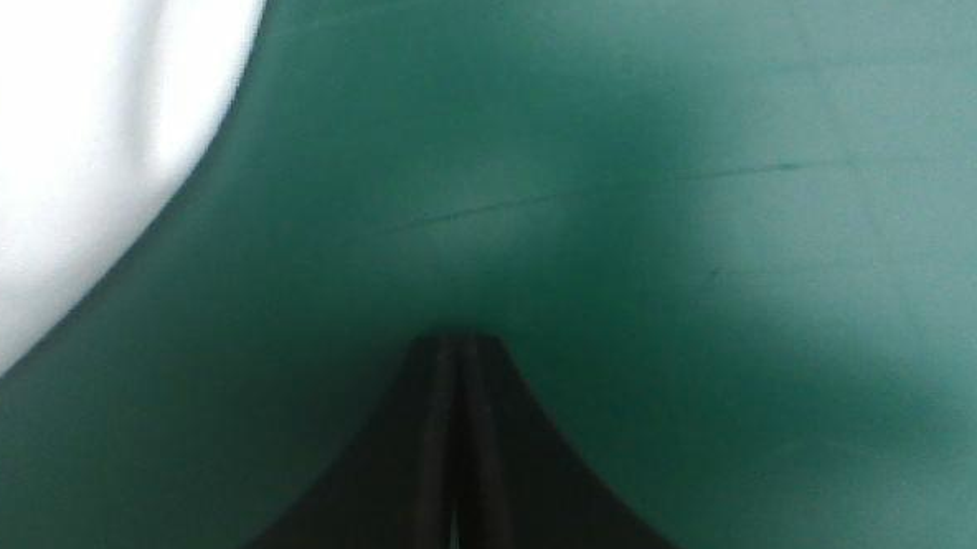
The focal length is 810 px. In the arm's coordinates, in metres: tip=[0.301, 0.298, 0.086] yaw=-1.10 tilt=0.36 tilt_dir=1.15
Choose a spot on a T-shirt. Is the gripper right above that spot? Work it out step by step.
T-shirt: pixel (70, 75)
Going straight down, the gripper lands at: (457, 396)
Offset right in the image ≈ -0.055 m
Offset up in the image ≈ 0.047 m
Image right, in the arm's axes = (cos(yaw), sin(yaw)) = (cos(-1.10), sin(-1.10)) = (0.454, -0.891)
Image up, in the arm's axes = (-sin(yaw), cos(yaw)) = (0.891, 0.454)
Move = offset right × image right + offset up × image up = -0.055 × (0.454, -0.891) + 0.047 × (0.891, 0.454) = (0.017, 0.070) m
New position = tip + move = (0.301, 0.298) + (0.017, 0.070) = (0.318, 0.368) m
Distance to move = √(0.017² + 0.070²) = 0.072 m
Lined up (within 0.02 m)? 0.072 ≥ 0.02, so no
